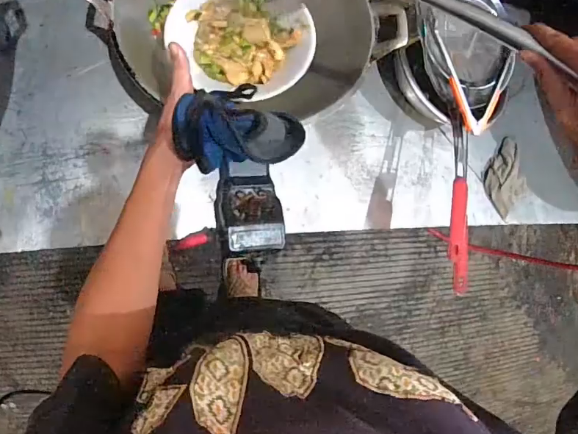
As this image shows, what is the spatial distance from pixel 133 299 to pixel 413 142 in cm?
67.4

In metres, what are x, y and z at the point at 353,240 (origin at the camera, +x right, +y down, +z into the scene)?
(0.214, 0.075, 1.484)

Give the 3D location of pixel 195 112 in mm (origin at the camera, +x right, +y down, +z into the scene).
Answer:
(-86, -102, 421)

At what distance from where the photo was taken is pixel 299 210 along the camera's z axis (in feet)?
2.66

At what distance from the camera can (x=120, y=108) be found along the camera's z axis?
2.388ft

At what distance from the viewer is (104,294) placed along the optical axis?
0.37m

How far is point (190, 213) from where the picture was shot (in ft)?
2.58

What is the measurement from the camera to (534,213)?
95.8 cm

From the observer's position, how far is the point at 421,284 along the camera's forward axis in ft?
5.00

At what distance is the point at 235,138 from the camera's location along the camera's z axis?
1.397 feet

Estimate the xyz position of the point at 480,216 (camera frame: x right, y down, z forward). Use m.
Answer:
(0.413, -0.010, 0.909)

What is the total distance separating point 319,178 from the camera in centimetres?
82.3

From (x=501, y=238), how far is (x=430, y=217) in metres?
0.87

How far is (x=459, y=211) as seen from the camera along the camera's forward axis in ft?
2.41
